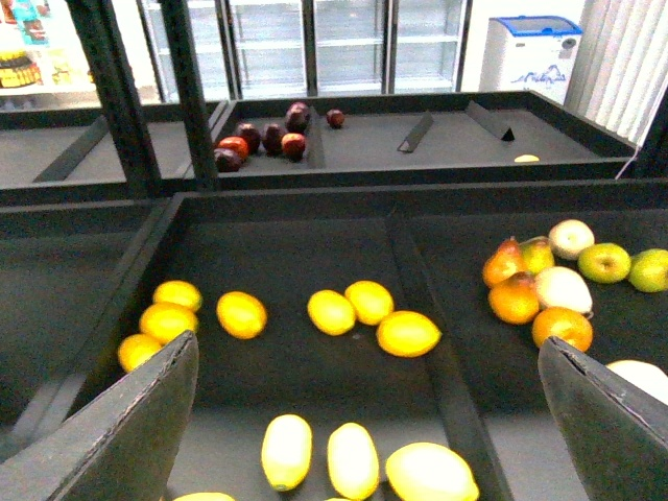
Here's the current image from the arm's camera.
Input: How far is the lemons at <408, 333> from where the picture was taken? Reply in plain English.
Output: The depth is 60.8 cm.
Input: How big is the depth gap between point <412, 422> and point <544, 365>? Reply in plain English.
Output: by 45.0 cm
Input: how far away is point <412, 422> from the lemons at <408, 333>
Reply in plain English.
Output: Just about 12.2 cm.
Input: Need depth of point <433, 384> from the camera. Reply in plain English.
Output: 59.3 cm or so.
